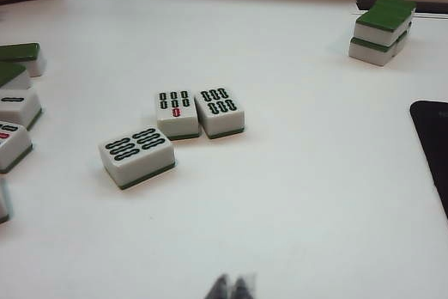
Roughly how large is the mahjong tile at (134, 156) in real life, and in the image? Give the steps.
Physical span ~ 4.8 cm
Opposite edges: (105, 169), (170, 142)
Apparent span = sqrt((170 - 105)**2 + (169 - 142)**2) = 70 px
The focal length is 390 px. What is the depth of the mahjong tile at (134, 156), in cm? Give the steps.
Depth = focal length * physical span / apparent span = 390 * 4.8 / 70 = 26.7 cm
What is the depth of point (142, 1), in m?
0.573
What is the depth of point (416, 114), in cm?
36.4
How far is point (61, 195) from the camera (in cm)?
26.9
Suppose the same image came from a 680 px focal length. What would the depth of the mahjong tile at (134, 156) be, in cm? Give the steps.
Depth = focal length * physical span / apparent span = 680 * 4.8 / 70 = 46.6 cm
